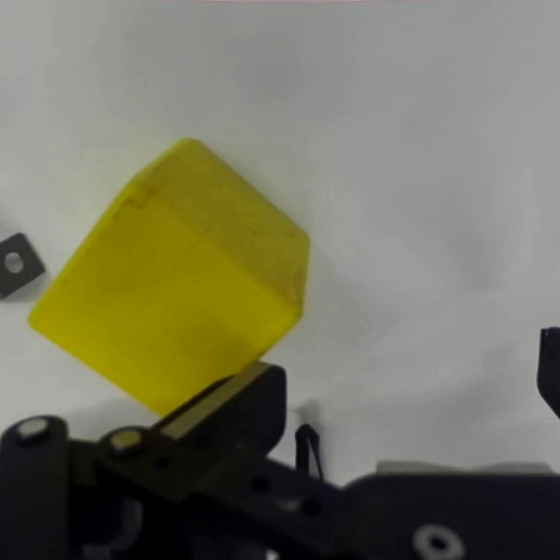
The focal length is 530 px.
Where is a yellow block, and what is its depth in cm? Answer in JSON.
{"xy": [169, 304], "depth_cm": 12.6}
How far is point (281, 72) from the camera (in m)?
0.148
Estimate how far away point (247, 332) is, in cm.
12.9
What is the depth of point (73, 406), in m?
0.205
